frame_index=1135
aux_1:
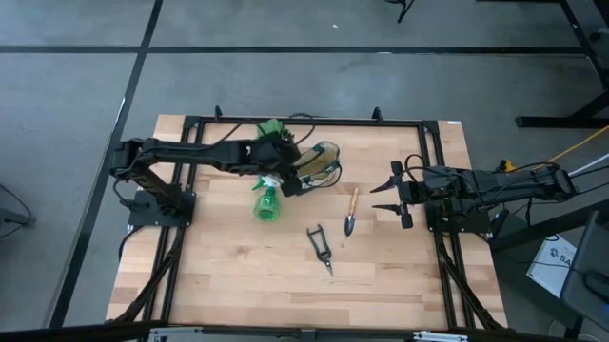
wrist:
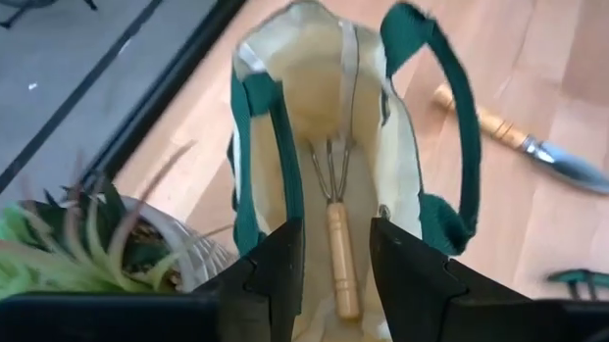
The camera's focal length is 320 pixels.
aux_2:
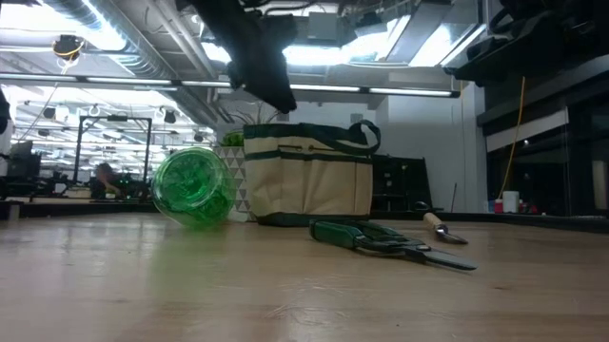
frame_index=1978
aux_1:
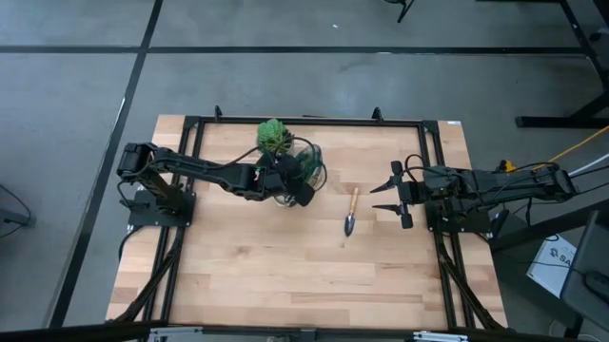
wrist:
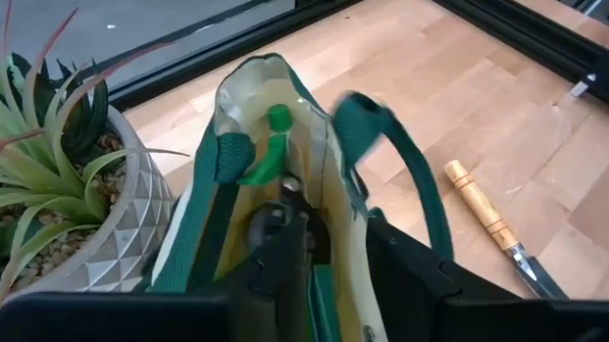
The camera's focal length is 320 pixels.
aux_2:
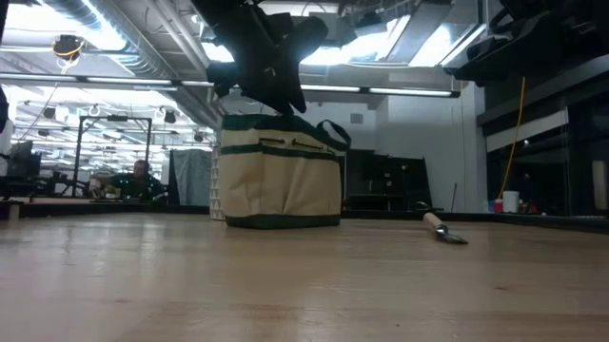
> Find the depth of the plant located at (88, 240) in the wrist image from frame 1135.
Maybe 5.4 inches.
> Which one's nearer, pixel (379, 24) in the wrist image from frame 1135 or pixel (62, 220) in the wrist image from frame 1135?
Pixel (62, 220) in the wrist image from frame 1135.
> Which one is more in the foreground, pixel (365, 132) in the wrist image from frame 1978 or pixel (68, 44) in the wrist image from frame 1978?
Going with pixel (365, 132) in the wrist image from frame 1978.
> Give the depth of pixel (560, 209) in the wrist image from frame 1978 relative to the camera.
Roughly 12.4 inches.
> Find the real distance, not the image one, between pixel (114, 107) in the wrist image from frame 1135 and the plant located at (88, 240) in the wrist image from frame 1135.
~63.4 inches
